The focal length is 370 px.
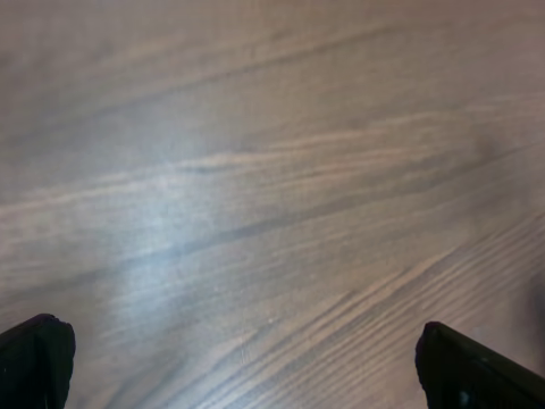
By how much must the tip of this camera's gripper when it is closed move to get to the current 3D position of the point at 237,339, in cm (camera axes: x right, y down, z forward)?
(-2.2, 8.4, 22.6)

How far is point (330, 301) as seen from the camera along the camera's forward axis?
364 mm

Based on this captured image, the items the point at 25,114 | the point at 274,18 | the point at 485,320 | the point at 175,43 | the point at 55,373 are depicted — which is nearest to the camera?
the point at 55,373

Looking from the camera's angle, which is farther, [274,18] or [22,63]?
[274,18]

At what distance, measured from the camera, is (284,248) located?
35.5 cm

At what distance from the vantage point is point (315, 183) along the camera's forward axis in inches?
15.01

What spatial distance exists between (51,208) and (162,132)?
0.113 metres

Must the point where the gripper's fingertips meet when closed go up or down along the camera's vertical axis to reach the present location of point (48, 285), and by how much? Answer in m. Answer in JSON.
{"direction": "down", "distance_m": 0.028}

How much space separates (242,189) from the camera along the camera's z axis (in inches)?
13.70

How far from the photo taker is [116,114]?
312mm

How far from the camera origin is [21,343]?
7.4 centimetres

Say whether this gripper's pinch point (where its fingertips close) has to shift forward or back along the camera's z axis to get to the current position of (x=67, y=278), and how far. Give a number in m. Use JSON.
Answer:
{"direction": "forward", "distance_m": 0.179}

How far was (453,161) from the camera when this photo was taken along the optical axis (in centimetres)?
46.7

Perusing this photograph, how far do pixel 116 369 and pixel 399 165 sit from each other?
1.153 feet

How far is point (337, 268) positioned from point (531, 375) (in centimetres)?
30.6

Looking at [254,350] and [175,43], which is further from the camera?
[175,43]

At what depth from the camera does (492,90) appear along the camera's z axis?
1.712 feet

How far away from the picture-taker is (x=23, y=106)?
283mm

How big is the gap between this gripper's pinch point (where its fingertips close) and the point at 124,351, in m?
0.232

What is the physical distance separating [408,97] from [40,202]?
0.410 m

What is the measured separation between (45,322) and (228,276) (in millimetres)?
246

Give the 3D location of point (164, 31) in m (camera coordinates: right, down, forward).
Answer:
(-0.104, -0.166, 0.345)

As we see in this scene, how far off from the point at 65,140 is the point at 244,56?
0.192m

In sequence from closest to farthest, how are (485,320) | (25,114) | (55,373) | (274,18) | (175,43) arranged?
1. (55,373)
2. (25,114)
3. (175,43)
4. (274,18)
5. (485,320)

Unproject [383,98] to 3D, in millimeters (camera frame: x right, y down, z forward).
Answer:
(128, -123, 440)

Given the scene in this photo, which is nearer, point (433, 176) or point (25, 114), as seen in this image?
point (25, 114)

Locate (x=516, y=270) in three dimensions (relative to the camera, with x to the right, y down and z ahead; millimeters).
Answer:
(297, 82, 474)
